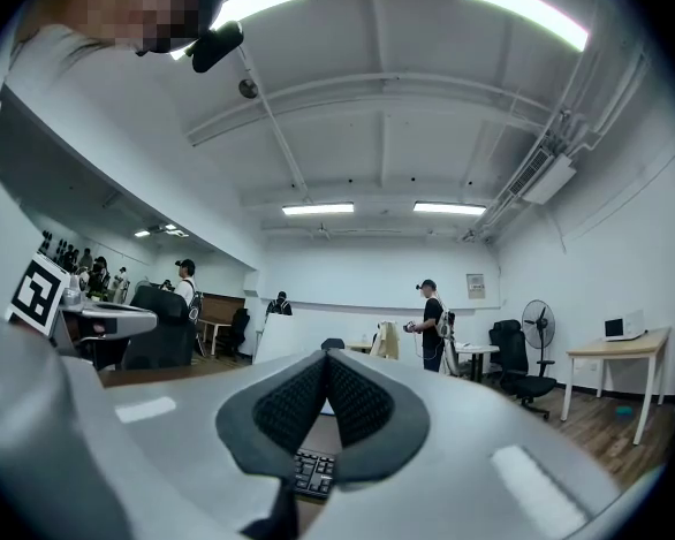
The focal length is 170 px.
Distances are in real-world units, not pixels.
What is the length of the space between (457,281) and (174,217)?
5644 millimetres

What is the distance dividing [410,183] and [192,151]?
150.98 inches

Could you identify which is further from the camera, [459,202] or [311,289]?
[311,289]

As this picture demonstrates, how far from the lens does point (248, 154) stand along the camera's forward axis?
2394mm

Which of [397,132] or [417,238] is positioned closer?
[397,132]

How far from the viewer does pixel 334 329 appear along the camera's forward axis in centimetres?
385.5

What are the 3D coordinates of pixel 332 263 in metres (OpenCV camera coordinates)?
(-0.125, -0.166, 4.202)

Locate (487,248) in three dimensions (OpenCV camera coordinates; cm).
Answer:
(390.1, -53.2, 374.5)

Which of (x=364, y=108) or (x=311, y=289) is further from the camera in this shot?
(x=311, y=289)

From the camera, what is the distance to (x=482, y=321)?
3.361 meters

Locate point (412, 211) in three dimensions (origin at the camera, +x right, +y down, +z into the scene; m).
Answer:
(1.620, -1.240, 3.465)

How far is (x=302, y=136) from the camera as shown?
2149 millimetres

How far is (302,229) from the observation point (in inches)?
158.70

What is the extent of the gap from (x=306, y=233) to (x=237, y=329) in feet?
9.483

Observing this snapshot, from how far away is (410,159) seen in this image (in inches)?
94.61

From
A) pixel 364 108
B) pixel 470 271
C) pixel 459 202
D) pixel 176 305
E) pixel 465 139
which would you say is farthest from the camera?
pixel 470 271

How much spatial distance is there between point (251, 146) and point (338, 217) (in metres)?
2.266

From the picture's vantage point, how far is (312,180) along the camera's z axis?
2.975 metres

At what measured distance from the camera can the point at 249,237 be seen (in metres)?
3.785

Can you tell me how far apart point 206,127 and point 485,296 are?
640.9 centimetres

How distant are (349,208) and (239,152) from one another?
2145mm

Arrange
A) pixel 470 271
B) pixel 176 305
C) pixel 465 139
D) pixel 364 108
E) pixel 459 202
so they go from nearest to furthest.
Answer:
pixel 176 305 < pixel 364 108 < pixel 465 139 < pixel 459 202 < pixel 470 271

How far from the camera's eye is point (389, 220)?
3746 mm
